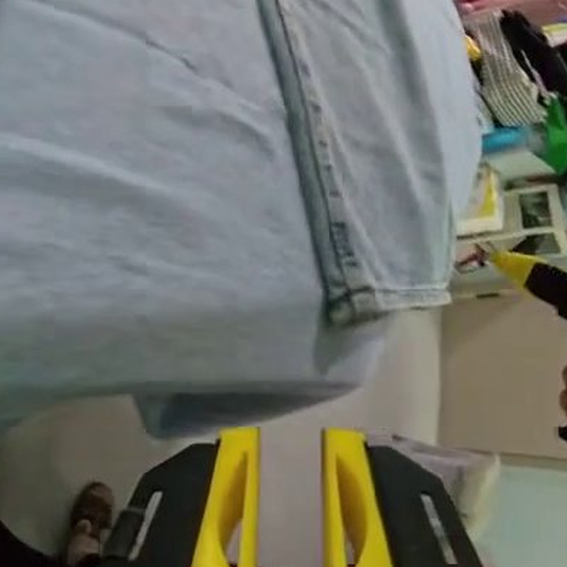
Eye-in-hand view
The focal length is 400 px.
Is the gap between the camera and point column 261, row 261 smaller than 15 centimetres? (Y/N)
N

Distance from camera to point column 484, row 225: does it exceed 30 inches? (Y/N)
Y

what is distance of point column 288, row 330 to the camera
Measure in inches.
9.3 inches

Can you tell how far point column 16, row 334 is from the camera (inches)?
5.2 inches

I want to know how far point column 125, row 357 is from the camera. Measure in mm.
168 millimetres

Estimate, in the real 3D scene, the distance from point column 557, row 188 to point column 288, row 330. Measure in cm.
202.2 centimetres

